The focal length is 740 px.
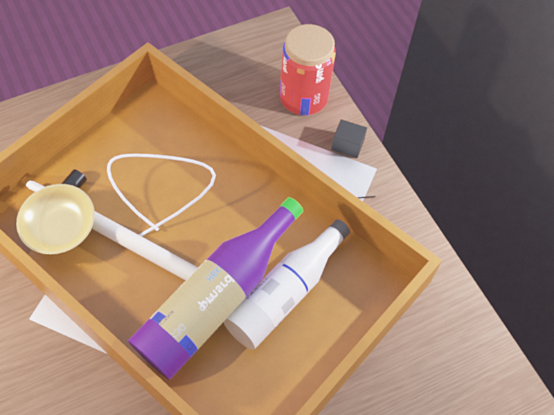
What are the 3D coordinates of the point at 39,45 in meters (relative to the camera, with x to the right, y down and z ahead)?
(-0.728, -0.499, 2.281)

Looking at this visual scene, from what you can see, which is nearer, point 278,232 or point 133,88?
point 278,232

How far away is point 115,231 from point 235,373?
0.914 feet

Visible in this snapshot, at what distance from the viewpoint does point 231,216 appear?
45.69 inches

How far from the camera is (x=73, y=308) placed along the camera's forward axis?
3.272 ft

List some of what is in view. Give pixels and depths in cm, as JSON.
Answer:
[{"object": "bottle", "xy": [210, 294], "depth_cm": 98.3}, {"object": "bowl", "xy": [55, 218], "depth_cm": 111.5}, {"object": "block", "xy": [349, 138], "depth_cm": 120.0}, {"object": "jar", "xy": [307, 69], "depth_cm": 116.3}]

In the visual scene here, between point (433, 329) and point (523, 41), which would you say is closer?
point (433, 329)

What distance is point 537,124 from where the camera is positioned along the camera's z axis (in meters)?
1.39

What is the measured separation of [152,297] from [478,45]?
0.83m

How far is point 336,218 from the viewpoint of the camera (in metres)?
1.16

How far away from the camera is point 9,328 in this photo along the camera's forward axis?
1.06 m

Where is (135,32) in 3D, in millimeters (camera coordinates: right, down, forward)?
(-443, -547, 2321)

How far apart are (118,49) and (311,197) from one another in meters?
1.32

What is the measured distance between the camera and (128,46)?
7.519 feet

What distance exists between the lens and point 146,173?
3.916 ft

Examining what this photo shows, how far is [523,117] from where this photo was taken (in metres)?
1.42

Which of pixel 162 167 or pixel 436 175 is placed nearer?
pixel 162 167

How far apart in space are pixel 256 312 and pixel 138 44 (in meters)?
1.49
